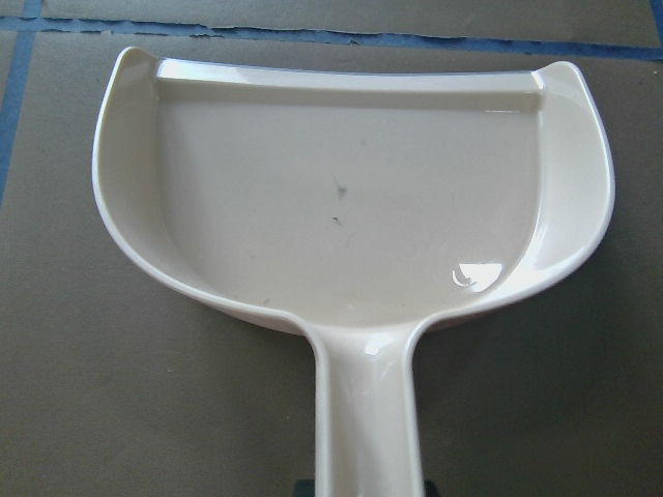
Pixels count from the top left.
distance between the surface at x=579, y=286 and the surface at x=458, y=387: 8.4 centimetres
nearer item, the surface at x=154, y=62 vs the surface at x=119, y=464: the surface at x=119, y=464
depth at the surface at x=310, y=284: 22.8 centimetres
